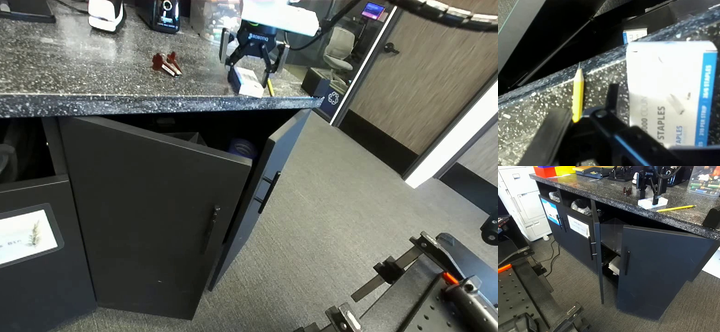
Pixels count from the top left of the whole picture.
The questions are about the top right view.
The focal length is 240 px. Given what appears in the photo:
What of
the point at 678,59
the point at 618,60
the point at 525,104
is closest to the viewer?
the point at 678,59

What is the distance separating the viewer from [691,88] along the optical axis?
151mm

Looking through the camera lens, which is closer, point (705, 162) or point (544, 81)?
point (705, 162)

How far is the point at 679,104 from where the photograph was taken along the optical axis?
6.20 inches

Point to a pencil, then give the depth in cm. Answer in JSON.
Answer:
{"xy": [578, 92], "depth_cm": 18.6}

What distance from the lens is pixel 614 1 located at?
3.268ft

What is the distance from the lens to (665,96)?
15.7cm

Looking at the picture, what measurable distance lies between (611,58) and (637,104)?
0.044 meters

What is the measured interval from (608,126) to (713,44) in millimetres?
85

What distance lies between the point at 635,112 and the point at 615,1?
2.970ft

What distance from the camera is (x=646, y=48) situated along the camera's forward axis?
14.7cm

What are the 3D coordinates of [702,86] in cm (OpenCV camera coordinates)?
(6.0, 0.2, 14.9)

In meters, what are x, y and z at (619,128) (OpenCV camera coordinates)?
(0.005, 0.020, 0.108)

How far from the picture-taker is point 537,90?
20.5 cm

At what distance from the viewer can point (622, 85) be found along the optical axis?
18.0 cm

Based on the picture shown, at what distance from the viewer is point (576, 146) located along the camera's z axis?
0.116 meters

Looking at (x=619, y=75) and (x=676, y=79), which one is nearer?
(x=676, y=79)

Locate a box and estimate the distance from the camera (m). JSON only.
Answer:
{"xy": [666, 83], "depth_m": 0.153}

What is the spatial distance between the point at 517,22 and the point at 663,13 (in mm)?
360
